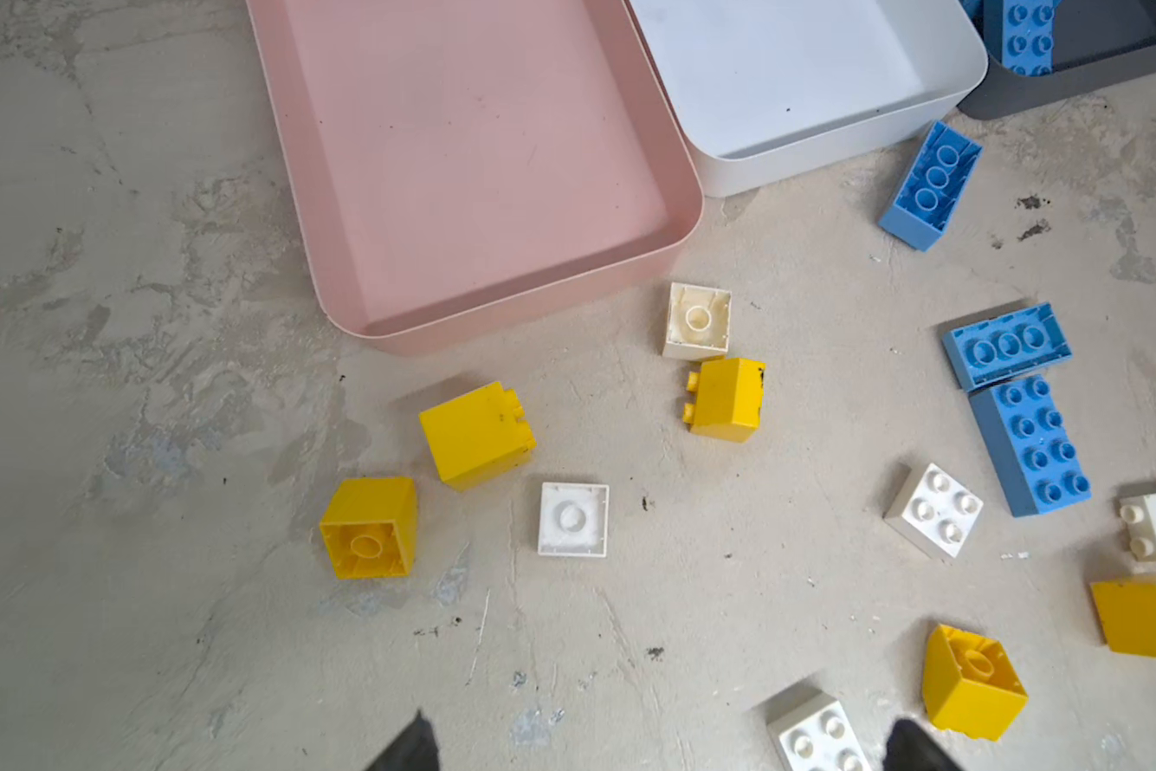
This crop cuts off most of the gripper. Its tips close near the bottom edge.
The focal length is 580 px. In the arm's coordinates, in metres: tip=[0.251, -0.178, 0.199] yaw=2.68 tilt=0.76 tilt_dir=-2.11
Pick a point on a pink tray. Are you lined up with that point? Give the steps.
Pink tray: pixel (447, 138)
Going straight down, the gripper lands at: (623, 652)
Gap right in the image ≈ -0.102 m
Gap up in the image ≈ 0.255 m
Image right, in the arm's axes = (cos(yaw), sin(yaw)) = (cos(2.68), sin(2.68)) = (-0.895, 0.445)
Image up, in the arm's axes = (-sin(yaw), cos(yaw)) = (-0.445, -0.895)
Move = gap right * image right + gap up * image up = -0.102 * (-0.895, 0.445) + 0.255 * (-0.445, -0.895) = (-0.022, -0.274) m
New position = tip + move = (0.251, -0.178) + (-0.022, -0.274) = (0.229, -0.452) m
Distance to move = sqrt((-0.022)^2 + (-0.274)^2) = 0.275 m
Lined up (within 0.02 m)? 0.275 >= 0.02, so no
